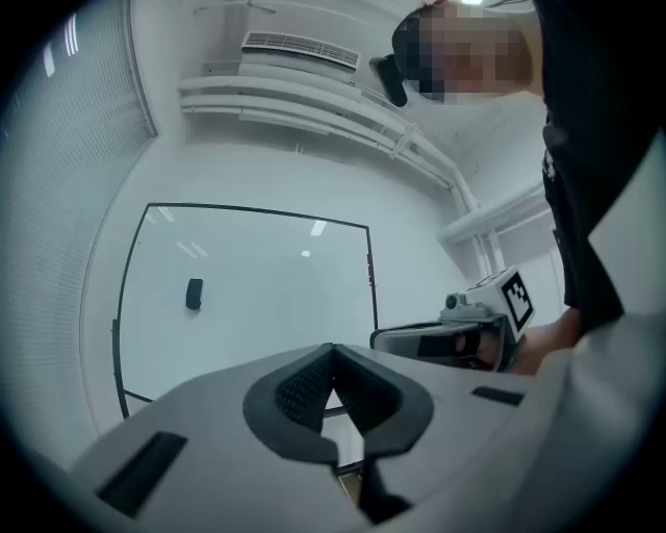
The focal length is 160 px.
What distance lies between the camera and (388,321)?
1.096 m

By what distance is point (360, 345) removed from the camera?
677mm

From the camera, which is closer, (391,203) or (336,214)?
(336,214)

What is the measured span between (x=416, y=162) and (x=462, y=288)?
1.564 meters

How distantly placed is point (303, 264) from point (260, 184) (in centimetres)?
82.4

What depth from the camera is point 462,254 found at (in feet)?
5.635

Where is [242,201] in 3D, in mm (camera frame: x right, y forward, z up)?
(-630, 969, 461)

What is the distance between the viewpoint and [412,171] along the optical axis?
193.9cm

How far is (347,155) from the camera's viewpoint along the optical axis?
1508 mm

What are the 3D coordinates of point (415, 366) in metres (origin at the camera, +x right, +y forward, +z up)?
(0.041, 0.064, -0.049)

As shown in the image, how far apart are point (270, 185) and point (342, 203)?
23.66 inches

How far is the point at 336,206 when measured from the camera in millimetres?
1229

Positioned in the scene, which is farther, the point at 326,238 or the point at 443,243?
the point at 443,243

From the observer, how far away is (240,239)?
628mm

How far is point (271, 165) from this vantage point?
1.138 meters

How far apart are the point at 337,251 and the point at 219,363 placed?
2.329ft

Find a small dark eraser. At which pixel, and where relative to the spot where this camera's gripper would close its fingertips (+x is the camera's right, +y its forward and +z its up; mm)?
(193, 293), offset (-533, 362, -45)

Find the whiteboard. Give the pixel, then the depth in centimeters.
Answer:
(259, 312), 57.6 centimeters

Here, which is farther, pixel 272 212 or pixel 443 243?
pixel 443 243
